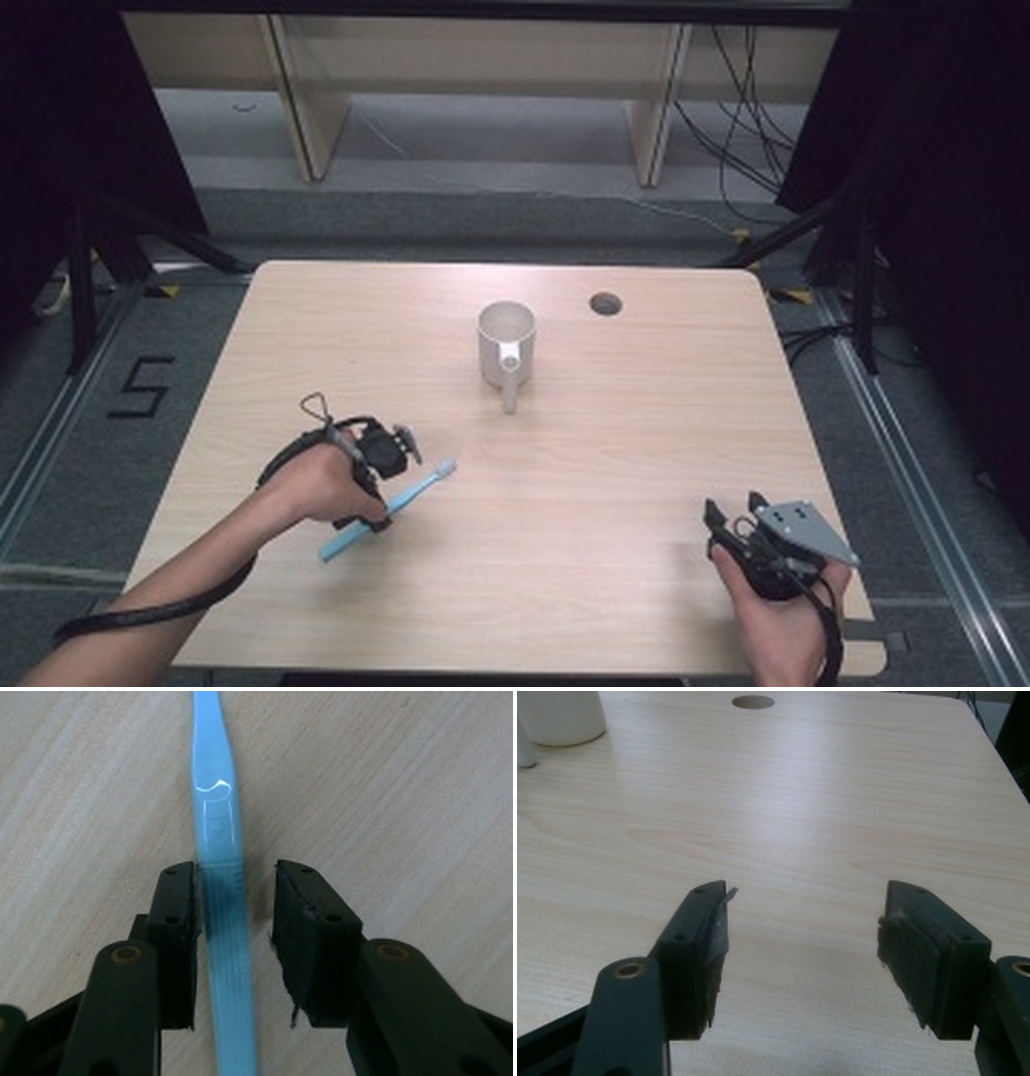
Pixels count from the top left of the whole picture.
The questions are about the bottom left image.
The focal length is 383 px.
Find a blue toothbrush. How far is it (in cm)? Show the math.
Position in the image: (217, 820)
Edge pixels: (199, 867), (243, 863)
Size in the image = √((243 - 199)² + (867 - 863)²) = 44 px
True size ≈ 1.2 cm
Distance = focal length × true size / size in the image = 383 × 1.2 / 44 = 10.4 cm
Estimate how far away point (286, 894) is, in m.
0.085
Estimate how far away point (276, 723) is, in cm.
10.3
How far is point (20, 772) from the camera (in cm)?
10.7
